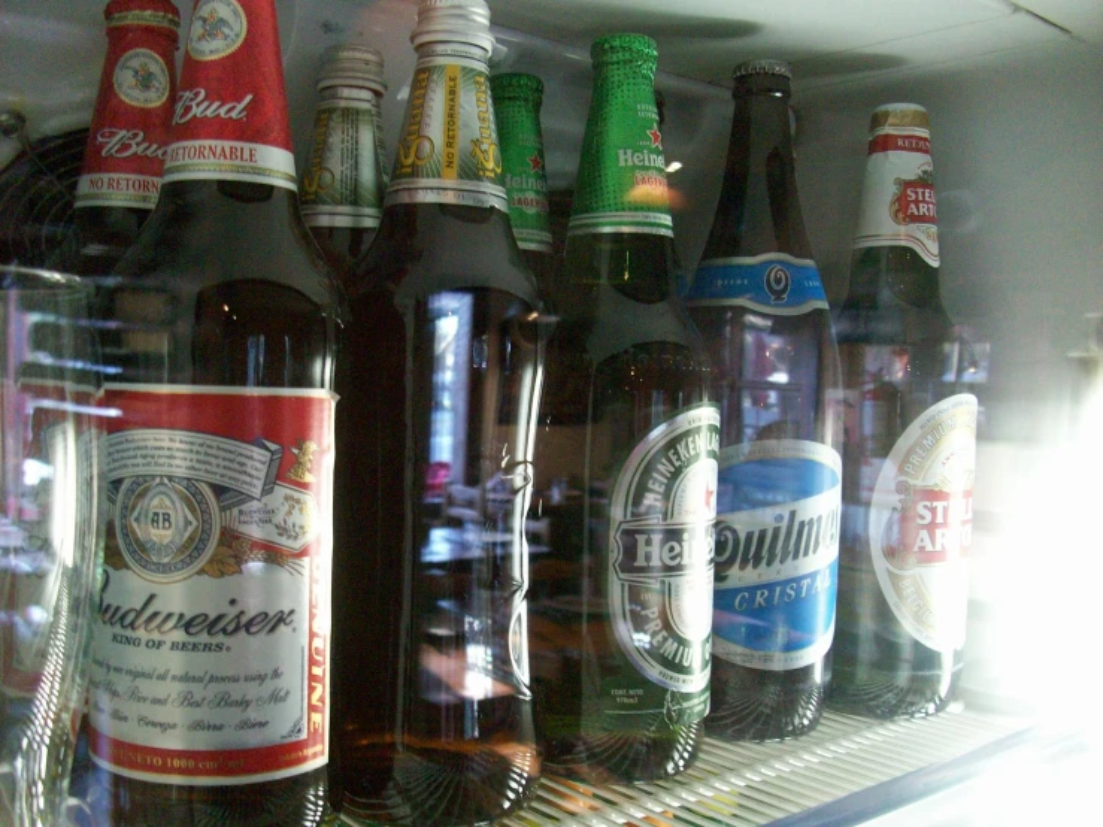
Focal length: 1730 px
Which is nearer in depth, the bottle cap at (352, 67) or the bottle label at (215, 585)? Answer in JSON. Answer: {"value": "bottle label"}
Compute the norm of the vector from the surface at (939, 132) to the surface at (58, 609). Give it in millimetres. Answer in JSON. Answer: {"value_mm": 566}
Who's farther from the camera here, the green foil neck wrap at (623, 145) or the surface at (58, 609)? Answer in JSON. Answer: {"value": "green foil neck wrap at (623, 145)"}
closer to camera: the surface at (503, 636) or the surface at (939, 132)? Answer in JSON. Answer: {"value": "surface at (503, 636)"}
